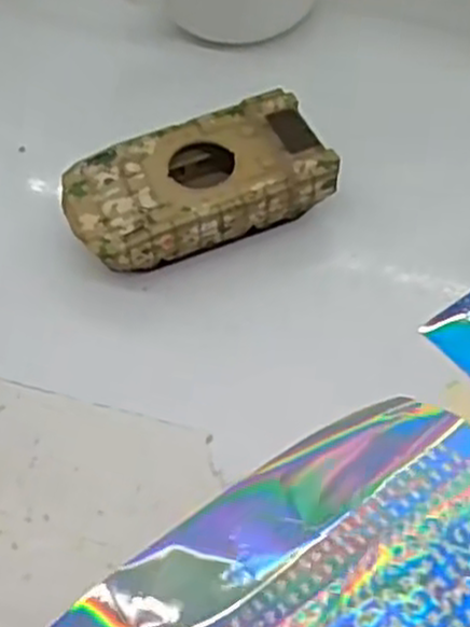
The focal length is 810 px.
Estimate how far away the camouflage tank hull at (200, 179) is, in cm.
31.1
